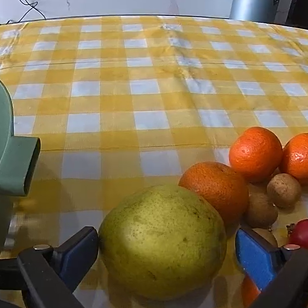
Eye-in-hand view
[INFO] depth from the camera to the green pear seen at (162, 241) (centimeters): 13.6
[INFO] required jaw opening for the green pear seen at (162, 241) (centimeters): 6.2
